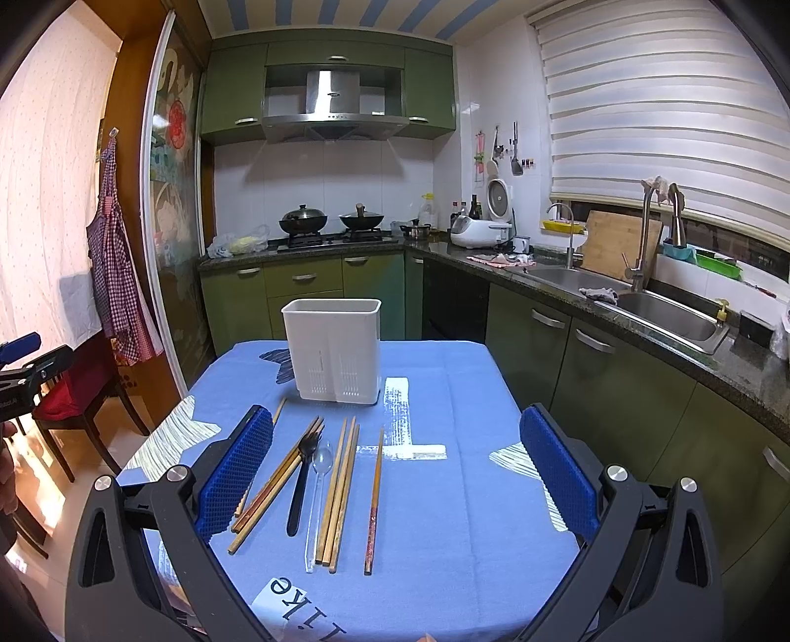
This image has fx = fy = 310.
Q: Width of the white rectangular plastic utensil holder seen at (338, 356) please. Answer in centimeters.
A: 14.1
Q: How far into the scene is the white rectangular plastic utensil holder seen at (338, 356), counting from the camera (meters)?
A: 0.445
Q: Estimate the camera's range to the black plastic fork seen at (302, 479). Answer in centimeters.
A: 32.4
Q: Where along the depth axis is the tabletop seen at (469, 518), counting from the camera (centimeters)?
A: 27.2
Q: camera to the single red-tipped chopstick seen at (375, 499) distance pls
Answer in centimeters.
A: 30.1
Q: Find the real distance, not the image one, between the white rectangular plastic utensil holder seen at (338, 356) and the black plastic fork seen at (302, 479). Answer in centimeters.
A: 18.8
